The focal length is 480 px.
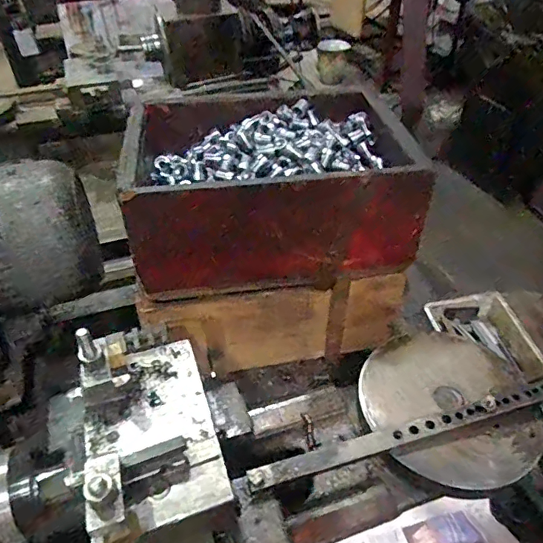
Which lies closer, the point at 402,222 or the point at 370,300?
the point at 402,222

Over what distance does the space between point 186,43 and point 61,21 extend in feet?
5.430

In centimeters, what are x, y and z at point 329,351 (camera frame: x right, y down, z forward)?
(8.6, 11.8, 70.9)

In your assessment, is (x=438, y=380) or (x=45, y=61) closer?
(x=438, y=380)

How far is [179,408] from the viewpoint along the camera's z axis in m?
0.454

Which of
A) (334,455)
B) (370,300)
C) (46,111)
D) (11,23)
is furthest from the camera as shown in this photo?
(11,23)

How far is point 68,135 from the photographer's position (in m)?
1.136

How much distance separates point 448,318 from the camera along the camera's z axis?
757 mm

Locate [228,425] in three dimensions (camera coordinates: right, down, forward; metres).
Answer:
(-0.045, 0.160, 0.502)

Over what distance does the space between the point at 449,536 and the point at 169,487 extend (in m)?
0.323

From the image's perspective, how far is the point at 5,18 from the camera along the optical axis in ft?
7.486

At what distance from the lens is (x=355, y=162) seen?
63.2 cm

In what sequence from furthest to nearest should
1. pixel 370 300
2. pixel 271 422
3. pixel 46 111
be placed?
1. pixel 46 111
2. pixel 370 300
3. pixel 271 422

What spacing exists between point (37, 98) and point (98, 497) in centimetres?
108.4

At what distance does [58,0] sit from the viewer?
2375 millimetres

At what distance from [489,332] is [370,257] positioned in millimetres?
275

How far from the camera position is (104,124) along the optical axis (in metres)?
1.102

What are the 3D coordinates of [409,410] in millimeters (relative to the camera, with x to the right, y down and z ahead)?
(144, 145, 503)

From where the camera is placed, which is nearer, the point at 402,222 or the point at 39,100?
the point at 402,222

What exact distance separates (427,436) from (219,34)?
1.063 m

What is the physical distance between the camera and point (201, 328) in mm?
642

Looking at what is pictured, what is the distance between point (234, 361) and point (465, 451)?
327 mm

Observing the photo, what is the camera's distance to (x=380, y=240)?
1.937 ft
